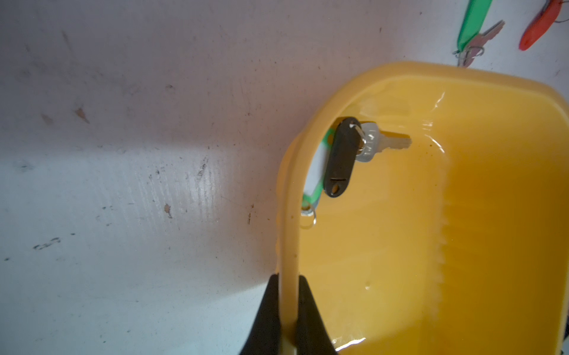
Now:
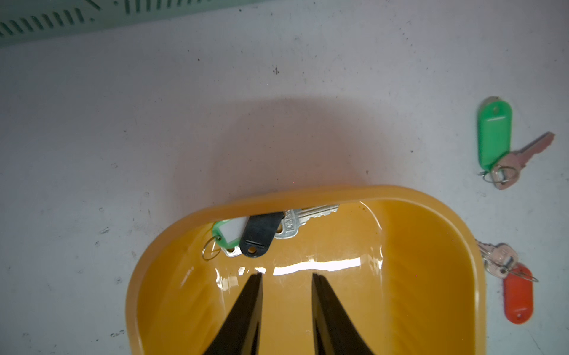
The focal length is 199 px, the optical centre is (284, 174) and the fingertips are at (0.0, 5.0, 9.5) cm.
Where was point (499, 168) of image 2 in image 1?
[469, 48]
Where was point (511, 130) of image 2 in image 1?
[488, 9]
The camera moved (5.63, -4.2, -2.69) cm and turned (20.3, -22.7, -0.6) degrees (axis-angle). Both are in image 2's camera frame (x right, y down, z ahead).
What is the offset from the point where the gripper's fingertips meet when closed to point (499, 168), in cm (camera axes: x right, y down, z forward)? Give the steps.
Match in image 1: (469, 48)
Lens distortion: small
Without the rotation = (469, 48) rotated by (-20.3, 22.7, 0.6) degrees = (638, 89)
Disparity in x = 638 − 499 = 139 px
Pixels from centre = 638 − 284 = 354 px
Depth = (focal length × move right − pixels from centre × move ahead) ÷ disparity = (199 × 5.63 − 354 × (-2.69)) ÷ 139 = (1120.37 − (-952.26)) ÷ 139 = 2072.63 ÷ 139 = 14.9 cm
Right of the camera = (x − centre x) × depth ÷ focal length = (499 − 284) × 14.9 ÷ 199 = 16.1 cm
Down from the camera = (y − centre y) × depth ÷ focal length = (168 − 174) × 14.9 ÷ 199 = -0.4 cm
Offset = (right, down, depth) − fingertips = (16.1, -0.4, 14.9) − (0.0, 5.0, 9.5) = (16.1, -5.4, 5.4) cm
Would the fingertips close on that exact spot? no
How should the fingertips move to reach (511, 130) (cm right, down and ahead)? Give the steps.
Match in image 1: (488, 9)
Lens distortion: small
Without the rotation = (488, 9) rotated by (-20.3, 22.7, 0.6) degrees = (652, 42)
Disparity in x = 652 − 511 = 141 px
Pixels from centre = 652 − 284 = 368 px
Depth = (focal length × move right − pixels from centre × move ahead) ÷ disparity = (199 × 5.63 − 368 × (-2.69)) ÷ 141 = (1120.37 − (-989.92)) ÷ 141 = 2110.29 ÷ 141 = 15.0 cm
Right of the camera = (x − centre x) × depth ÷ focal length = (511 − 284) × 15.0 ÷ 199 = 17.1 cm
Down from the camera = (y − centre y) × depth ÷ focal length = (130 − 174) × 15.0 ÷ 199 = -3.3 cm
Offset = (right, down, depth) − fingertips = (17.1, -3.3, 15.0) − (0.0, 5.0, 9.5) = (17.1, -8.3, 5.5) cm
Would the fingertips close on that exact spot? no
